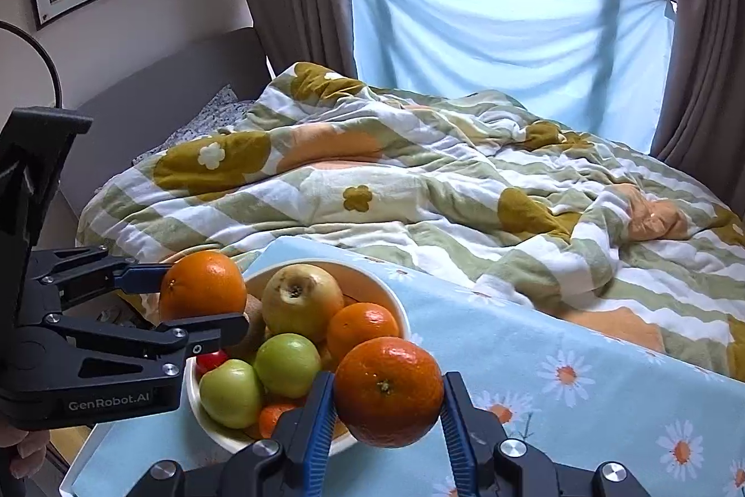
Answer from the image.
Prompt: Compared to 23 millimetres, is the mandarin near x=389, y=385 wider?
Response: Yes

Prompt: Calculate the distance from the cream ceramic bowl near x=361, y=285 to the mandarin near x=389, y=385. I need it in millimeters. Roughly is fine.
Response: Roughly 217 millimetres

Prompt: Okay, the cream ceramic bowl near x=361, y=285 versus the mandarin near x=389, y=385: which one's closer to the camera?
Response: The mandarin

